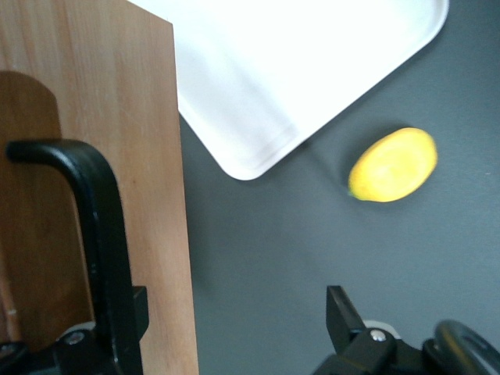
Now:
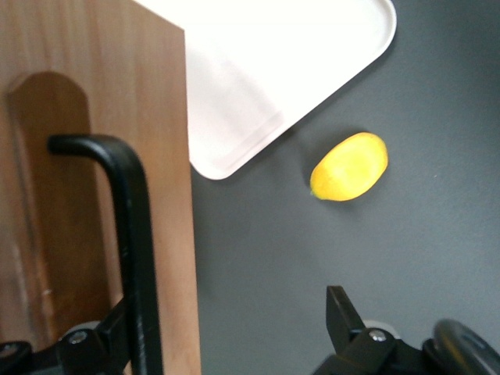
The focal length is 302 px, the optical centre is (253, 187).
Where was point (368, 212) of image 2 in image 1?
[411, 214]
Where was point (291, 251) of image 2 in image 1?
[326, 255]
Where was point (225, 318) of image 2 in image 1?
[254, 324]
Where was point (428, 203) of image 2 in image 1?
[479, 203]
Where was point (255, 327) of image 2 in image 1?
[286, 334]
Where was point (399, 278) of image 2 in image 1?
[445, 283]
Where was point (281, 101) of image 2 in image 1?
[315, 96]
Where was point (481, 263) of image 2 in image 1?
out of view
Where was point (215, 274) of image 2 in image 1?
[243, 279]
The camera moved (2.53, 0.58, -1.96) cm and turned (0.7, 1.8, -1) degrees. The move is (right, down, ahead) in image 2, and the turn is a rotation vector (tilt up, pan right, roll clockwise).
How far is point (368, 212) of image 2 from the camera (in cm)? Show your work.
Match in image 1: (411, 214)
Lens distortion: small
Corrected for the turn = (411, 214) rotated by (-0.7, -1.8, 1) degrees = (399, 220)
Disparity in x = 399 - 368 = 31 px
Pixels from centre = 399 - 253 = 146 px
Depth = (focal length * move right - pixels from centre * move ahead) / disparity = (302 * 2.53 - 146 * (-1.96)) / 31 = (764.06 - (-286.16)) / 31 = 1050.22 / 31 = 33.9 cm
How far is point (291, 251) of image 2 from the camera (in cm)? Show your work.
Match in image 1: (326, 255)
Lens distortion: small
Corrected for the turn = (326, 255) rotated by (-0.7, -1.8, 1) degrees = (315, 260)
Disparity in x = 315 - 291 = 24 px
Pixels from centre = 315 - 253 = 62 px
Depth = (focal length * move right - pixels from centre * move ahead) / disparity = (302 * 2.53 - 62 * (-1.96)) / 24 = (764.06 - (-121.52)) / 24 = 885.58 / 24 = 36.9 cm
